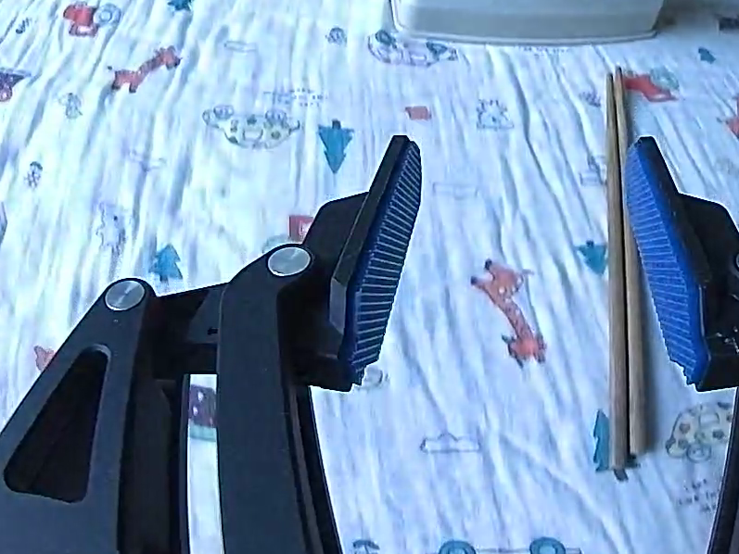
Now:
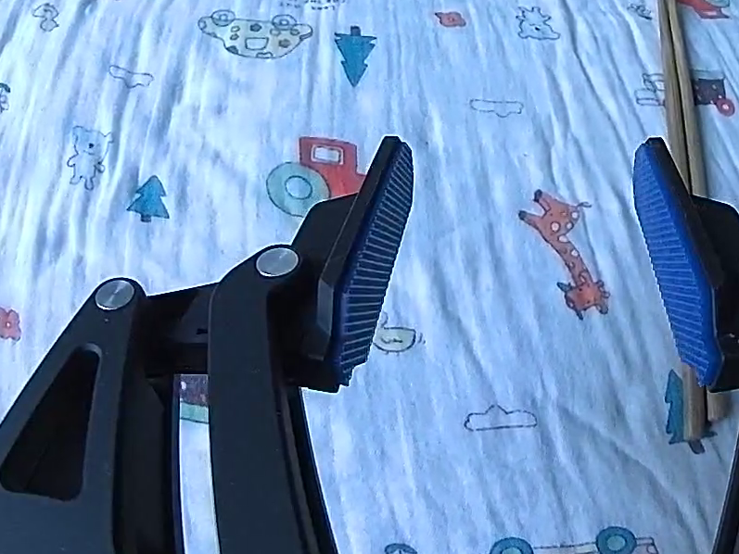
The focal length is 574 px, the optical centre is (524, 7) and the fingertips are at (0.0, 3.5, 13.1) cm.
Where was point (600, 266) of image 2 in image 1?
[539, 323]
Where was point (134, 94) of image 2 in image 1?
[151, 176]
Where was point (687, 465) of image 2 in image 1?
[612, 490]
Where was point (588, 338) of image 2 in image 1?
[526, 382]
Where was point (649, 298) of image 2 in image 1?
[583, 347]
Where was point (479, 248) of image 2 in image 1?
[436, 308]
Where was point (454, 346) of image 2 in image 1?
[414, 385]
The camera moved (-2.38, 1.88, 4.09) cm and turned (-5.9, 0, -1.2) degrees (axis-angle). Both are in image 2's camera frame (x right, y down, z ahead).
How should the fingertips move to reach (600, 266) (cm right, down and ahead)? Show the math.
Match in image 1: (539, 323)
Lens distortion: too large to triangulate
Depth ≈ 19.3 cm
Right of the camera ≈ 2.8 cm
Down from the camera ≈ 9.5 cm
Offset = (right, down, depth) - fingertips = (2.8, 9.5, 19.3) - (0.0, 3.5, 13.1) = (2.8, 6.0, 6.2) cm
Between the fingers? no
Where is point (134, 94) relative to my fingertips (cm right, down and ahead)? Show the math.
Match in image 1: (151, 176)
Lens distortion: too large to triangulate
Depth ≈ 18.9 cm
Right of the camera ≈ -15.6 cm
Down from the camera ≈ 3.5 cm
Offset = (right, down, depth) - fingertips = (-15.6, 3.5, 18.9) - (0.0, 3.5, 13.1) = (-15.6, 0.0, 5.8) cm
Between the fingers? no
